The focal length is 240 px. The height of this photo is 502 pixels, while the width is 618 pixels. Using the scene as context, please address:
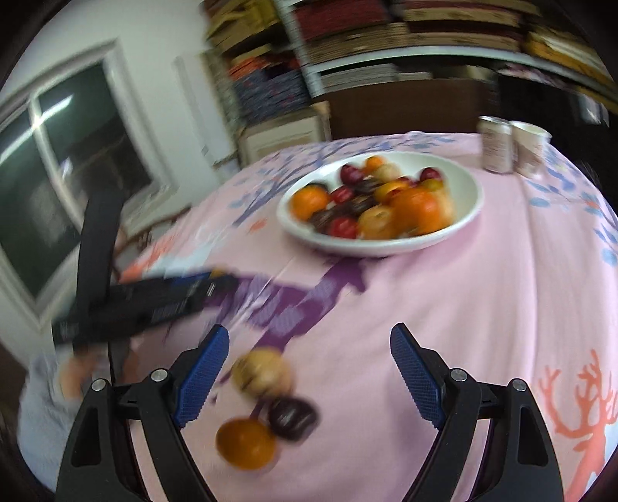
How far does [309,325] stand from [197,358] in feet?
0.398

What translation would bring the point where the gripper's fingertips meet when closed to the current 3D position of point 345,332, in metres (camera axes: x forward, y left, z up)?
(0.049, -0.026, -0.017)

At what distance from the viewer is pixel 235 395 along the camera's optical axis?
0.160 m

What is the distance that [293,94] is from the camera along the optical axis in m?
1.155

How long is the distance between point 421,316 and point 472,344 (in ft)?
0.156

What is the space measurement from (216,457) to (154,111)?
1523 millimetres

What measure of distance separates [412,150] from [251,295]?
41.5 cm

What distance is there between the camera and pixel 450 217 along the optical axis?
194mm

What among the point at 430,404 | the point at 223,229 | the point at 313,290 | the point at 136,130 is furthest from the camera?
the point at 136,130

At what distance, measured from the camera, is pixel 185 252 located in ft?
1.166

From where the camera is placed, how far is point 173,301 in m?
0.142

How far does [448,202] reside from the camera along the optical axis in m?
0.196

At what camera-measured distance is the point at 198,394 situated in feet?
0.242

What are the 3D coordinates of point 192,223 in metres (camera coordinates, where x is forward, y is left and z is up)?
(0.433, 0.239, 0.081)

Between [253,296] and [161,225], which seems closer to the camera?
[253,296]

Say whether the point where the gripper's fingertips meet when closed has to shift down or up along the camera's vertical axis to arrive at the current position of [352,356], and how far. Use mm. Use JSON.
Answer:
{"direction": "down", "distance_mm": 31}

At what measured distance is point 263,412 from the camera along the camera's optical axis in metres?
0.145

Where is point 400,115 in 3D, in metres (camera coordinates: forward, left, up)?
(0.907, -0.422, 0.697)

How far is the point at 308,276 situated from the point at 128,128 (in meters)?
1.426

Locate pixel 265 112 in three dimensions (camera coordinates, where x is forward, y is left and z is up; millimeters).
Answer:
(1320, 300, 990)

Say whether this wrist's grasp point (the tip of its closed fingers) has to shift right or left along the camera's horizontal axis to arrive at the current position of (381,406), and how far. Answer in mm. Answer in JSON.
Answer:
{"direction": "right", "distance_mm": 44}

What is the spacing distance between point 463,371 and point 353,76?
4.322 feet

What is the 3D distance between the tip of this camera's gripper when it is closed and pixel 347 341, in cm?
5.5

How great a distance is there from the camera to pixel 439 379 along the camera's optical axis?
0.224 ft

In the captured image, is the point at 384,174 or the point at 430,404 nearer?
the point at 430,404

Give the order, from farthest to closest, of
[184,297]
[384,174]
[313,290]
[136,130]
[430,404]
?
1. [136,130]
2. [384,174]
3. [313,290]
4. [184,297]
5. [430,404]

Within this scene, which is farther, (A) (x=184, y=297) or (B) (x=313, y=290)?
(B) (x=313, y=290)
